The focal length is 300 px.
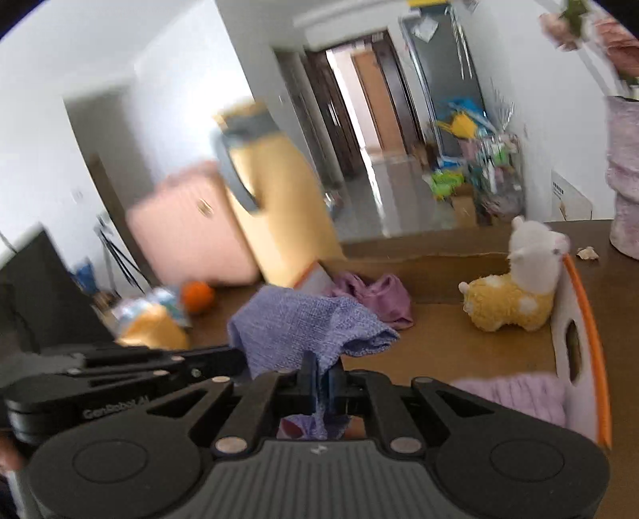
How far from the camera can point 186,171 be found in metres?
0.551

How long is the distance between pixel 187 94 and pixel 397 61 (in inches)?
114.96

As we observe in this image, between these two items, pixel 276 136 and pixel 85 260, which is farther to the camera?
pixel 85 260

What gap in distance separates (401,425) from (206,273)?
580 mm

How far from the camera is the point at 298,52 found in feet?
10.260

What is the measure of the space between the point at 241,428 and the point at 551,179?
1.529m

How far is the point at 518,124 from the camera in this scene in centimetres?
128.5

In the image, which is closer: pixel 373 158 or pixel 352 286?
pixel 352 286

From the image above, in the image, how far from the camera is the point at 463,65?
6.243ft

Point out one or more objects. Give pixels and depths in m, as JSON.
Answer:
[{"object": "pink cloth", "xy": [375, 296], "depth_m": 0.340}, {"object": "yellow plush toy", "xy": [511, 296], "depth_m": 0.256}]

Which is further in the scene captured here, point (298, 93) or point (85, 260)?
point (298, 93)

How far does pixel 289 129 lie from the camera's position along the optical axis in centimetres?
286.5

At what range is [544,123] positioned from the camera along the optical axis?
2.968ft

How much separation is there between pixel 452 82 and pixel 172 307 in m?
2.890

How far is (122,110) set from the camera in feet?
8.656

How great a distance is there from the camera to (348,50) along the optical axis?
3.505m

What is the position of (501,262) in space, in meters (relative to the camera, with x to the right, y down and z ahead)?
(0.202, -0.027, 0.287)

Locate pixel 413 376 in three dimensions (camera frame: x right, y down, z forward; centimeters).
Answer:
(9.7, 9.3, 28.9)
